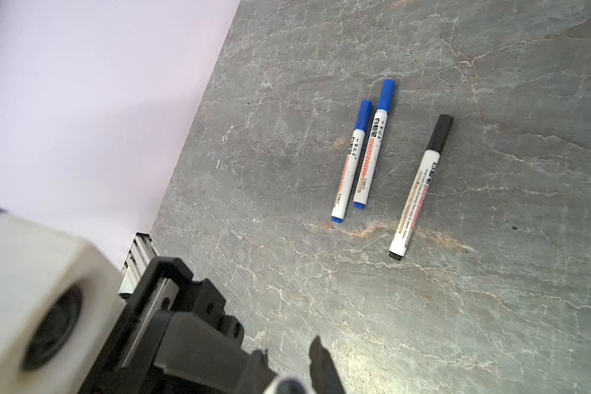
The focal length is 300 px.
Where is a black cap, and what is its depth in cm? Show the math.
Position in the image: (445, 120)
Edge pixels: (434, 149), (447, 114)
Apparent span = sqrt((447 - 434)^2 + (149 - 114)^2) = 37 px
Actual span: about 3.4 cm
Distance = focal length * actual span / apparent span = 300 * 3.4 / 37 = 27.6 cm
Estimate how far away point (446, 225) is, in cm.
27.6
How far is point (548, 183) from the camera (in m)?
0.234
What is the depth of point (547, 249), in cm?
22.6
